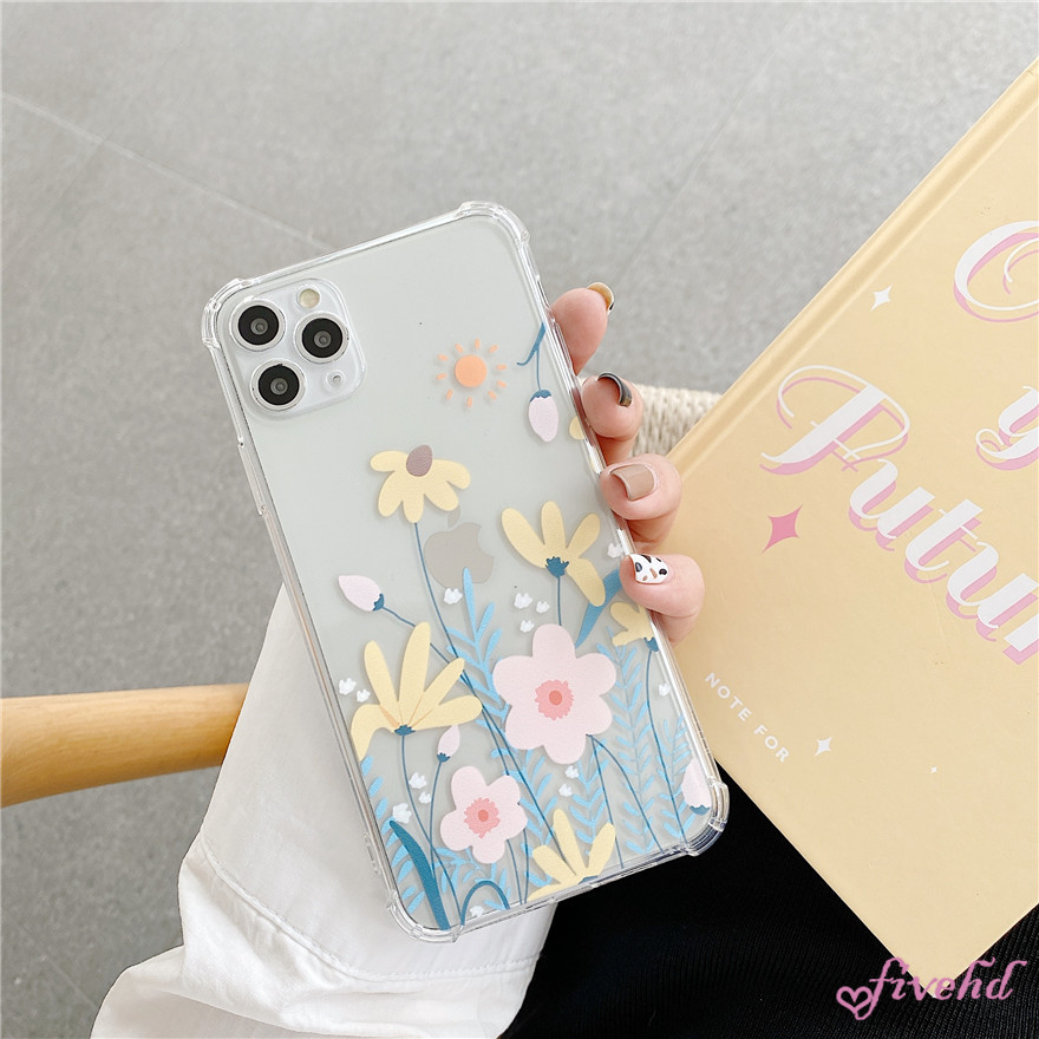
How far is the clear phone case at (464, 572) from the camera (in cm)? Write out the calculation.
Opposite edges: (357, 249), (576, 894)
Actual size ≈ 15.5 cm
Apparent size = √((576 − 357)² + (894 − 249)²) = 681 px
Focal length ≈ 1040 px
Distance from the camera = focal length × actual size ÷ apparent size = 1040 × 15.5 ÷ 681 = 23.7 cm
